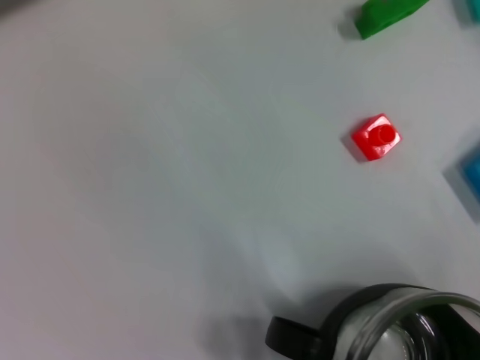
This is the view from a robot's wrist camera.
Could a parallel gripper set to 0.8 centimetres close around the small red block? (Y/N)
N
